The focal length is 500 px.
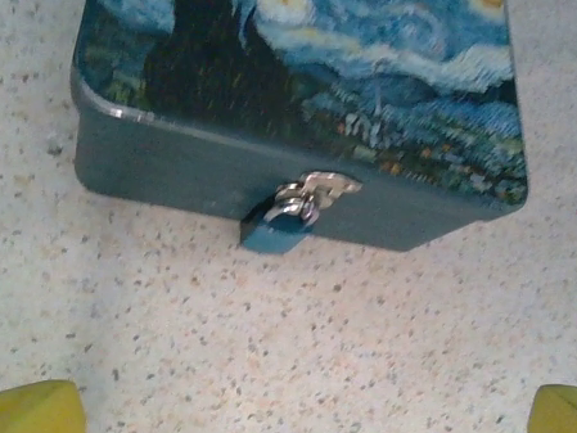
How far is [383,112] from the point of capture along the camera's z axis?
18.2 cm

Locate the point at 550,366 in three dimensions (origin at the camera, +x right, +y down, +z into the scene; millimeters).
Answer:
(148, 85, 276)

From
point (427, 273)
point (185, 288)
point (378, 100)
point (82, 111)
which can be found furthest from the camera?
point (427, 273)

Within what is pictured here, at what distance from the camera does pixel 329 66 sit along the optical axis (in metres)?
0.178

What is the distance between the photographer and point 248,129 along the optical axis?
156 mm

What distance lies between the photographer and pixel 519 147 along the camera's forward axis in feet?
0.681

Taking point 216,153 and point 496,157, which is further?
point 496,157

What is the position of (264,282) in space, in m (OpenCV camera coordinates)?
(-0.011, 0.029, 0.224)

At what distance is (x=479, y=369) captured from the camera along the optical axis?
256 millimetres

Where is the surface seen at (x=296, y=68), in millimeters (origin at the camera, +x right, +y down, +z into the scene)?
(3, -50, 172)

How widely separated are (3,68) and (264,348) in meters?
0.159

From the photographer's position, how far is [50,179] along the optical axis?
0.201 meters

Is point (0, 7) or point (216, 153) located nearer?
point (216, 153)

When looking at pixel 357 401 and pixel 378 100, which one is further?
pixel 357 401

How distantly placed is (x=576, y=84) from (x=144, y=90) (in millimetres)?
354

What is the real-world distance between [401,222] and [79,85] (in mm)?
136

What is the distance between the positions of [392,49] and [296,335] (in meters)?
0.126

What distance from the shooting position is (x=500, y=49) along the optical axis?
0.730 ft

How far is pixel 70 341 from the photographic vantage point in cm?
18.5

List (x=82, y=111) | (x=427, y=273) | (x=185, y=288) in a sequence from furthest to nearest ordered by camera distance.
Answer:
(x=427, y=273) → (x=185, y=288) → (x=82, y=111)

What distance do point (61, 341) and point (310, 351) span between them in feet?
0.335

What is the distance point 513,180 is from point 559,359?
142 mm

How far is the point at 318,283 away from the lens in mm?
234
